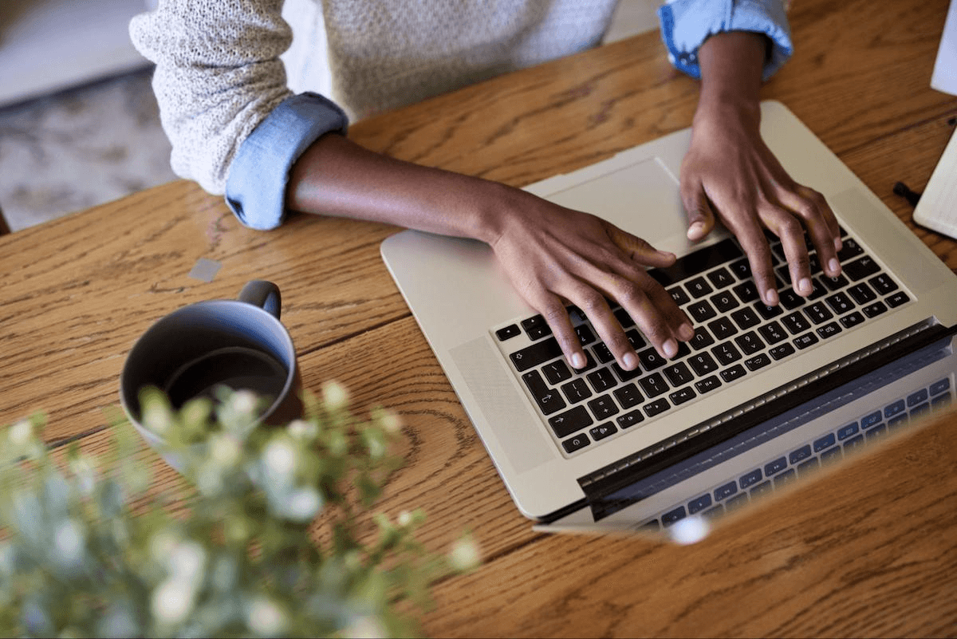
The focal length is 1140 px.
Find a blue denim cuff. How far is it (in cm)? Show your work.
Position in the image: (277, 157)
Opposite edges: (236, 216), (320, 96)
Apparent span = sqrt((320 - 236)^2 + (216 - 96)^2) = 146 px
Real span ≈ 10.9 cm
Distance from the camera = focal length * real span / apparent span = 1140 * 10.9 / 146 = 85.1 cm
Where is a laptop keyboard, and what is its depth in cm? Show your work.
Position in the image: (704, 355)
Opposite edges: (529, 395), (888, 274)
Apparent span = sqrt((888 - 529)^2 + (395 - 274)^2) = 379 px
Real span ≈ 25.9 cm
Distance from the camera = focal length * real span / apparent span = 1140 * 25.9 / 379 = 77.9 cm
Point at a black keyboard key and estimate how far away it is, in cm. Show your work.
Position in the image: (697, 262)
Opposite edges: (655, 278), (737, 246)
Apparent span = sqrt((737 - 655)^2 + (278 - 246)^2) = 88 px
Real span ≈ 6.4 cm
Distance from the camera = focal length * real span / apparent span = 1140 * 6.4 / 88 = 82.9 cm
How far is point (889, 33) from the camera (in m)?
0.99
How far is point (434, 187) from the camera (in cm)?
84.6
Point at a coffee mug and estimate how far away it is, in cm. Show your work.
Position in the image: (217, 356)
Opposite edges: (121, 373), (292, 342)
Apparent span = sqrt((292 - 121)^2 + (373 - 342)^2) = 174 px
Real span ≈ 10.8 cm
Distance from the camera = focal length * real span / apparent span = 1140 * 10.8 / 174 = 70.8 cm
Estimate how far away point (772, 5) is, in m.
0.95
